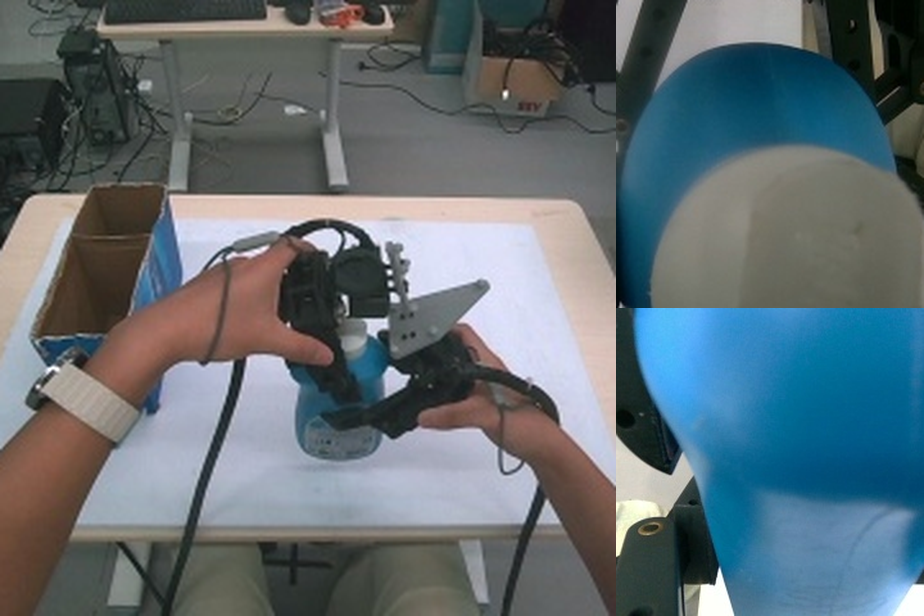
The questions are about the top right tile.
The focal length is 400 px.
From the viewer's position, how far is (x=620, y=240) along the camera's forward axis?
76 mm

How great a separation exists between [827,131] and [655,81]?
0.184 feet

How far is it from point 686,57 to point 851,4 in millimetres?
221

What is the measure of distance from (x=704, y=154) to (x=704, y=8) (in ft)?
0.869

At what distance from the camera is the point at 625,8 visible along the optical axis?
29.0cm

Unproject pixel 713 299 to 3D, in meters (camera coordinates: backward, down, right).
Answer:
(-0.054, 0.020, -0.008)

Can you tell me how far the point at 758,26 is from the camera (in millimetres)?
309

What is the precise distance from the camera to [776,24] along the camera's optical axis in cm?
31.2

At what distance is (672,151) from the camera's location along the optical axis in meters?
0.068

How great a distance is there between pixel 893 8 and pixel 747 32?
0.214 m

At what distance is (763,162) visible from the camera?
0.058m

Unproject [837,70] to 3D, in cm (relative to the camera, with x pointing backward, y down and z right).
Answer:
(-9.1, -1.8, 1.4)

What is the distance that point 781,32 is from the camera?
1.026 feet

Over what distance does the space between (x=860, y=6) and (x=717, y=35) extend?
0.727 feet

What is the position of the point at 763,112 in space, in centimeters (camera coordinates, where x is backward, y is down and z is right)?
(-6.8, -0.7, -0.1)

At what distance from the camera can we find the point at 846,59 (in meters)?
0.104

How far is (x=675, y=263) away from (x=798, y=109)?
3.2 cm

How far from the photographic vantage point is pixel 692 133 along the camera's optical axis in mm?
68
